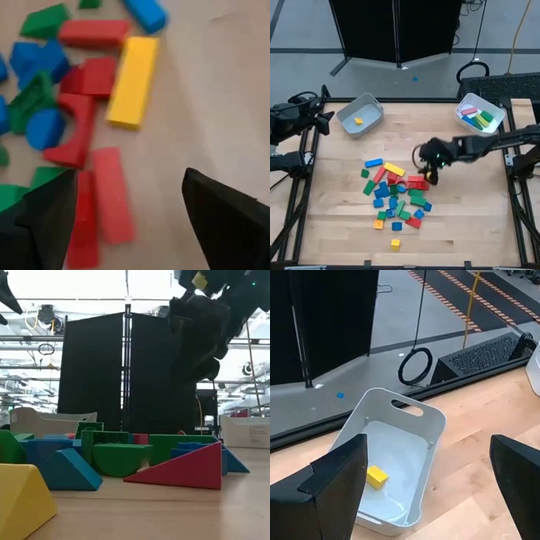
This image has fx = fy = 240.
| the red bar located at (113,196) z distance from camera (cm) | 19.8 |
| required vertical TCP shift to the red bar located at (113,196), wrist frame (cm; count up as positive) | -6.0 |
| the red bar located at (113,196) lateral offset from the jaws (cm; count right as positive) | -0.8 |
